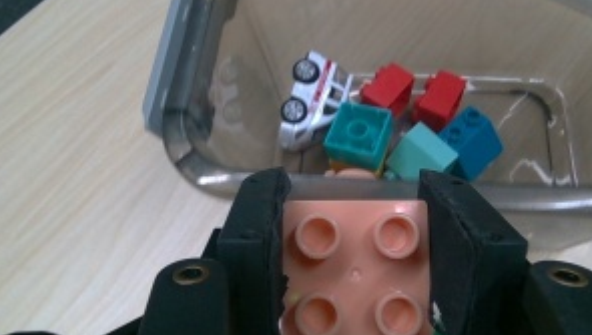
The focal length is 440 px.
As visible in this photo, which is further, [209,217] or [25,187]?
[25,187]

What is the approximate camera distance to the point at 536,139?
0.287 meters

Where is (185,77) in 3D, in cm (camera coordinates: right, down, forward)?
(-4.7, -3.8, 18.8)

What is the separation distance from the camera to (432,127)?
0.279 metres

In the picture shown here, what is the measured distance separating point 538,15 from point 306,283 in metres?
0.329

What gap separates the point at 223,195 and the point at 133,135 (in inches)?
7.92

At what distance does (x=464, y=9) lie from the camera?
34.2cm

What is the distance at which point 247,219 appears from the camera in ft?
0.276

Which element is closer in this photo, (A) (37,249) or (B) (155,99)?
(B) (155,99)

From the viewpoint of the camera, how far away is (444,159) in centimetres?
25.4

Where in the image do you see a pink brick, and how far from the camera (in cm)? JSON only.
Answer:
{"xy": [352, 275], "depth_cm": 9.6}

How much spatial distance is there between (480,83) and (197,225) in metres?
0.224

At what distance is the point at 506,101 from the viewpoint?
30.2 cm

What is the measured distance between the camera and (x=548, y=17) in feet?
1.072

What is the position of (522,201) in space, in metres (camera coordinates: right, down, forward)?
(0.078, 0.012, 0.145)

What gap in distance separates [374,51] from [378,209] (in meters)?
0.262

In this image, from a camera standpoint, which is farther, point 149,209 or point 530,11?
point 530,11

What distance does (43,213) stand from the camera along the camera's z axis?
1.056ft
